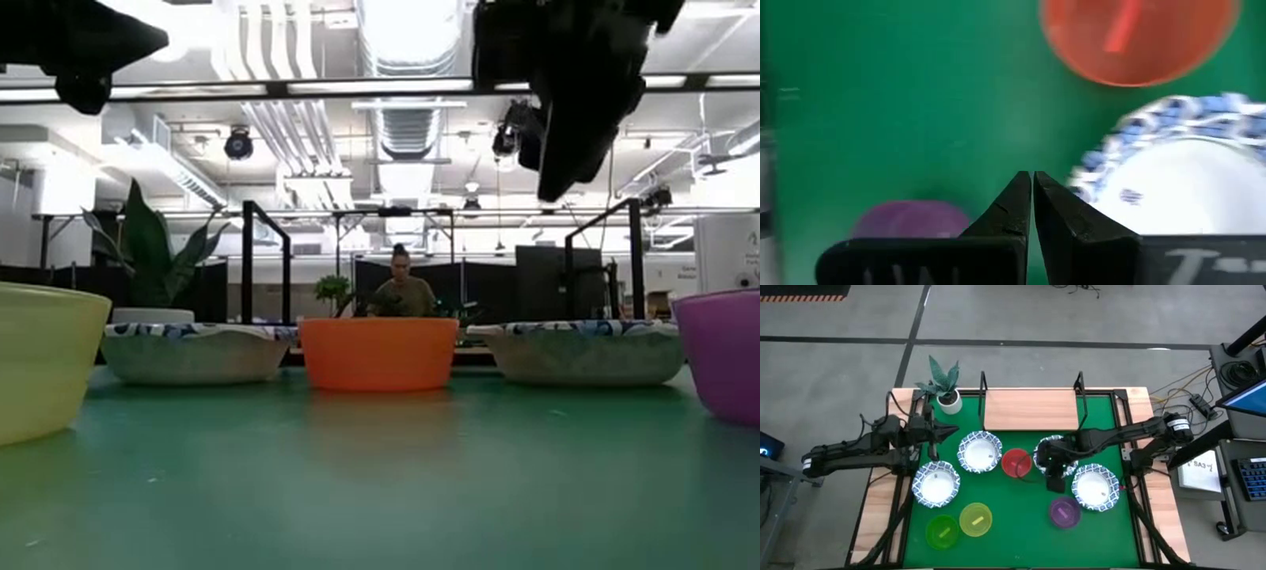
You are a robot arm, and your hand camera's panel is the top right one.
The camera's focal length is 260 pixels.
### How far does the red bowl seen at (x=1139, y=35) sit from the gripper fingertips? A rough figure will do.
The gap is 17 centimeters.

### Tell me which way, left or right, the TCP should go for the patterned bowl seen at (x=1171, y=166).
Right for the patterned bowl seen at (x=1171, y=166).

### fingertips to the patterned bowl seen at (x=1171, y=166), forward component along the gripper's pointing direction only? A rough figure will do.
Around 8 centimeters forward.

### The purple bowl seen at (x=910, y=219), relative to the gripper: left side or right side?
left

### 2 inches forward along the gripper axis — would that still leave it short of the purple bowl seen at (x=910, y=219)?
Yep.

